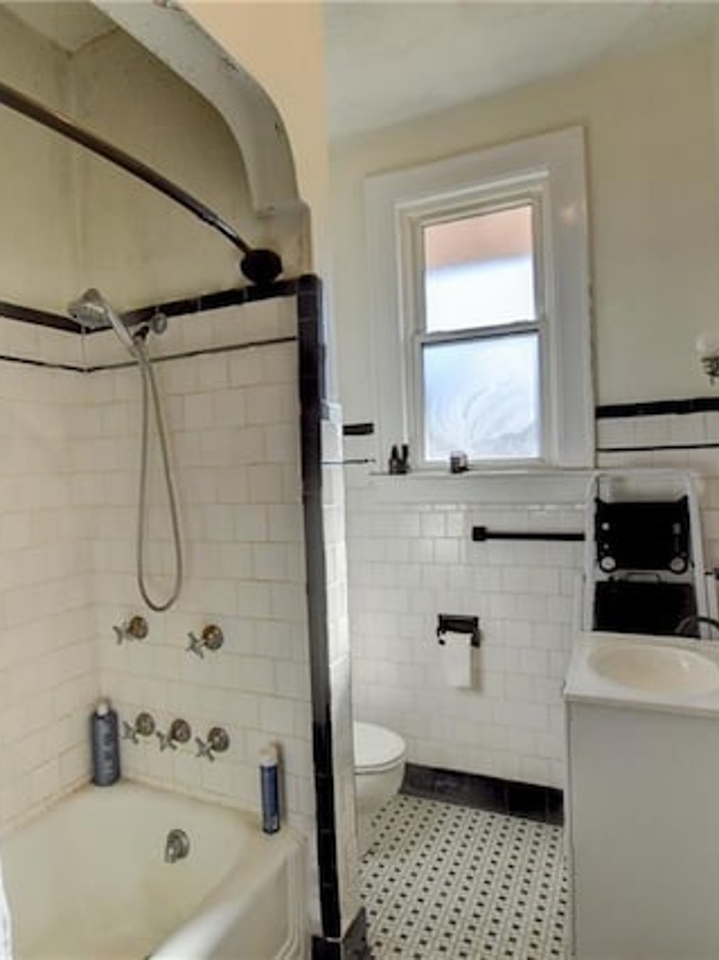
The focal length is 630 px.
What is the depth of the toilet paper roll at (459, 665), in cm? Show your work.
Edges: (457, 634), (457, 688)
Actual size ≈ 22.0 cm
Size in pixels = 688 − 634 = 54 px
Distance from the camera = focal length × actual size ÷ size in pixels = 630 × 22.0 ÷ 54 = 256.7 cm
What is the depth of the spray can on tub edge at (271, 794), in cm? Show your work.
Edges: (269, 742), (271, 835)
Actual size ≈ 23.9 cm
Size in pixels = √((271 − 269)² + (835 − 742)²) = 93 px
Distance from the camera = focal length × actual size ÷ size in pixels = 630 × 23.9 ÷ 93 = 161.9 cm
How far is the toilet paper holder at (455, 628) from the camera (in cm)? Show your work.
Edges: (435, 631), (481, 631)
Actual size ≈ 18.9 cm
Size in pixels = 481 − 435 = 46 px
Distance from the camera = focal length × actual size ÷ size in pixels = 630 × 18.9 ÷ 46 = 258.8 cm
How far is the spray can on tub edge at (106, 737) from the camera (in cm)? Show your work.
Edges: (103, 697), (107, 786)
Actual size ≈ 26.5 cm
Size in pixels = √((107 − 103)² + (786 − 697)²) = 89 px
Distance from the camera = focal length × actual size ÷ size in pixels = 630 × 26.5 ÷ 89 = 187.6 cm
